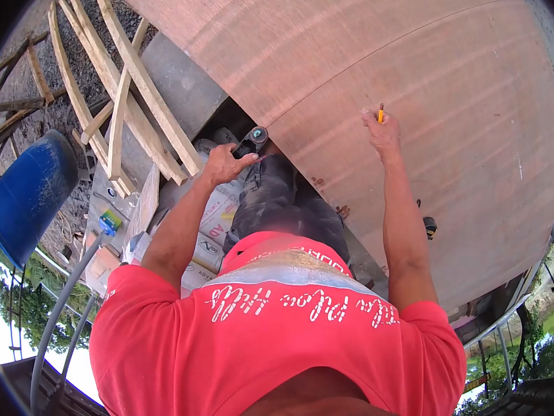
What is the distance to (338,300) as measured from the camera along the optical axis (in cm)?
20.2

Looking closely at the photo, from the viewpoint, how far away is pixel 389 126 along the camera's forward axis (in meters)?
0.351

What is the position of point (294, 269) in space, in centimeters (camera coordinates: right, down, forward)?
(2.1, 7.4, 24.8)

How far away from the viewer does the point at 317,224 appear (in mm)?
531

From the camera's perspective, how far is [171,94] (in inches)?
21.37

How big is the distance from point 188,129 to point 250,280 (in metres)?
0.579

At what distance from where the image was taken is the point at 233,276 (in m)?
0.234

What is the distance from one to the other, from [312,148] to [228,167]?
0.792 ft

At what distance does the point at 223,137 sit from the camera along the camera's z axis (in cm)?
90.9

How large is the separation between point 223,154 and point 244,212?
0.172 m

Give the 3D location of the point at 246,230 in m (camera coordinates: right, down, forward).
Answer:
(-0.071, 0.052, 0.499)

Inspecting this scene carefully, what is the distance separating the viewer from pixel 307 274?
0.791ft

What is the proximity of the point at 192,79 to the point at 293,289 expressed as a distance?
0.624 m

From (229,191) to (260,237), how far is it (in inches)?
12.49

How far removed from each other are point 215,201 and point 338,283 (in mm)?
589

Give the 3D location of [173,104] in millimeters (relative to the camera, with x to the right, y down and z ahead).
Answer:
(-333, -328, 565)

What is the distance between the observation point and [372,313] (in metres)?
0.192

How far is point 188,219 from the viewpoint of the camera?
1.231ft
